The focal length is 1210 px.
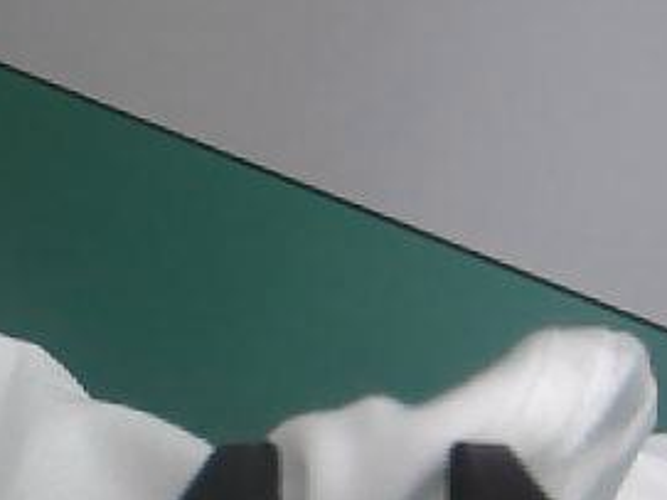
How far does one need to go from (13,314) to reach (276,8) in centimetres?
15.9

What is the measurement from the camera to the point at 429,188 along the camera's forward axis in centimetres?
42.0

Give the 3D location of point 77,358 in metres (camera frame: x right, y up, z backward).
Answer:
(-0.078, -0.033, -0.373)

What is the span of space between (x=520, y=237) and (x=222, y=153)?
0.107m

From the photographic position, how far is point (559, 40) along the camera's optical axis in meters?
0.463

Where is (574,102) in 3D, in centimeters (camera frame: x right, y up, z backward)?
(8.9, 5.5, -44.6)

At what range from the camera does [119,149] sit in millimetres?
420

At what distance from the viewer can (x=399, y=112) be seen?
438 millimetres

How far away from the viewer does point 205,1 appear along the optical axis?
18.23 inches

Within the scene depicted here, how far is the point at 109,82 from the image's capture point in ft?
1.435

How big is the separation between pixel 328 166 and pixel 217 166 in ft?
0.126

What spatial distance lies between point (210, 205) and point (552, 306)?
118 millimetres

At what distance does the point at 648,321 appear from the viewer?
0.395m

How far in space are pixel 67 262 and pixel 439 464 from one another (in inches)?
11.30

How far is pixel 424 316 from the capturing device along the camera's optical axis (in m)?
0.389

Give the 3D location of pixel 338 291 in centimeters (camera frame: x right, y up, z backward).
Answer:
(0.2, -1.3, -39.3)

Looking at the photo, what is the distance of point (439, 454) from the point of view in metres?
0.123

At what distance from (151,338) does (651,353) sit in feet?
0.516
